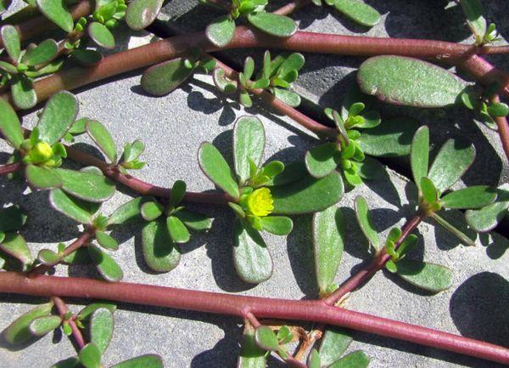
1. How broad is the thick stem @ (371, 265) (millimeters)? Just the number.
3
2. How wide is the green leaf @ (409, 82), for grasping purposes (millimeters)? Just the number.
12
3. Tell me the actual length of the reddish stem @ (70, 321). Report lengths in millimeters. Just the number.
14
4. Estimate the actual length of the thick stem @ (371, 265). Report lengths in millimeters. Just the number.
33
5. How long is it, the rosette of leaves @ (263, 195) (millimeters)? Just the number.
40
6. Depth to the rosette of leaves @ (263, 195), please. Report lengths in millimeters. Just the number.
242
